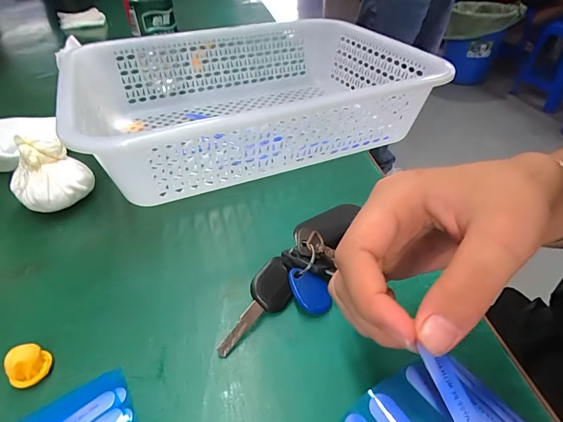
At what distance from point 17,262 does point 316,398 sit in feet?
0.80

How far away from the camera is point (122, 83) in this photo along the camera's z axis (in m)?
0.43

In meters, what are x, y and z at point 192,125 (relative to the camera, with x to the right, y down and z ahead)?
(-0.064, -0.061, 0.256)

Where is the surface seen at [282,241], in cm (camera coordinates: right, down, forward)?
(0.1, 2.5, 28.8)

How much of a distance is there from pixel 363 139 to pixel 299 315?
0.20m

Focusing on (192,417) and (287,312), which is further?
(287,312)

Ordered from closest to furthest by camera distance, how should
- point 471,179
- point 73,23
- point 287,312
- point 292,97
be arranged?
point 471,179, point 287,312, point 292,97, point 73,23

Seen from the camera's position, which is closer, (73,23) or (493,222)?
(493,222)

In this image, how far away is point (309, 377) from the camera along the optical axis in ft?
0.66

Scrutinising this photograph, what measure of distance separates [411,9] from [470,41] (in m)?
1.39

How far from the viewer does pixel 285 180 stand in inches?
13.61

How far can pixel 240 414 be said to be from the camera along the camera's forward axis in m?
0.19

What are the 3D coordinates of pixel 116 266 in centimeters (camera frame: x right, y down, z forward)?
(-12.6, 4.2, 27.0)

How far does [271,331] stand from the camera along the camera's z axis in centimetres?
22.2

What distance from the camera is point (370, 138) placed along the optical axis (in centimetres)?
36.1

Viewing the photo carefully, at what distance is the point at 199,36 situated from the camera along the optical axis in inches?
17.38

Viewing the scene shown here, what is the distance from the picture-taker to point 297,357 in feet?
0.69

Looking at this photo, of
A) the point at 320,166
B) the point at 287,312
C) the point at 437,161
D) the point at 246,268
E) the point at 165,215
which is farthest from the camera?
the point at 437,161

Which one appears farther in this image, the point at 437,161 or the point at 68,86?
the point at 437,161

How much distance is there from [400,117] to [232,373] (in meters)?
0.28

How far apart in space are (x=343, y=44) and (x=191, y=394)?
45.5 cm

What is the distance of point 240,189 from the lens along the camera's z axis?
333 millimetres

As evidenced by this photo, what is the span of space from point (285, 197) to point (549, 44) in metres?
2.38
